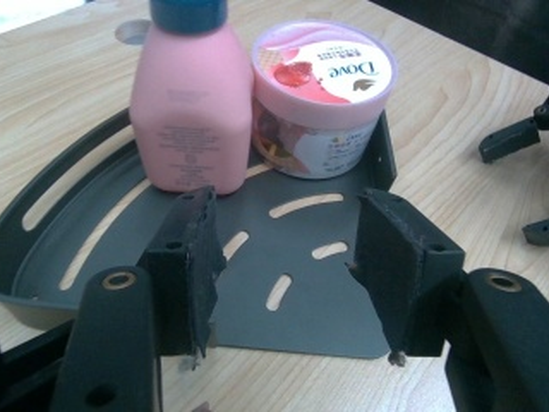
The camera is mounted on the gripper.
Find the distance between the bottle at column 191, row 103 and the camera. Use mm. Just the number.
191
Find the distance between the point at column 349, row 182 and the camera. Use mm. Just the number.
279
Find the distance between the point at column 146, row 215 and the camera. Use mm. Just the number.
245
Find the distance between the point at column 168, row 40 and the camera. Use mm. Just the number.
178
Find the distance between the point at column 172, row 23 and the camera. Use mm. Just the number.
173
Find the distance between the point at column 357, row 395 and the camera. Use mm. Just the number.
196
